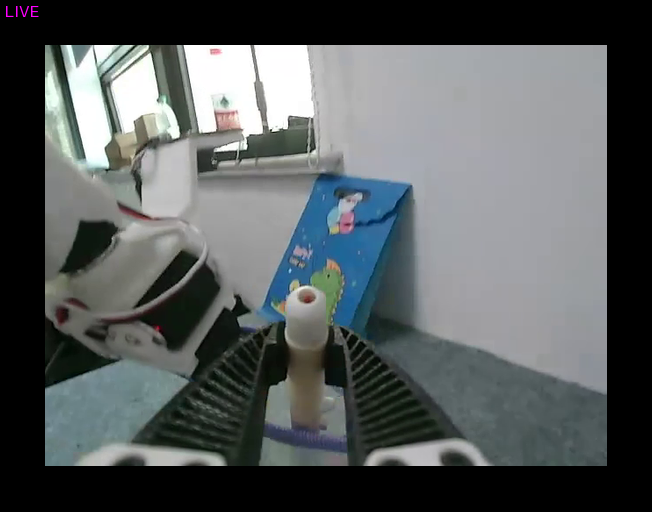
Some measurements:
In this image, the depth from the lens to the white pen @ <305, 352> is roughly 4.7 inches.
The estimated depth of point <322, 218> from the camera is 25.1 inches.
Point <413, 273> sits 22.9 inches from the camera.
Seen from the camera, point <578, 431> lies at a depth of 14.7 inches.
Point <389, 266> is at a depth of 24.1 inches.
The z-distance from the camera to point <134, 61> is 66.7 inches.
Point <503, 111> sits 17.1 inches from the camera.
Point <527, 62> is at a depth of 15.9 inches.
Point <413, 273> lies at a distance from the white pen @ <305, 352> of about 18.8 inches.
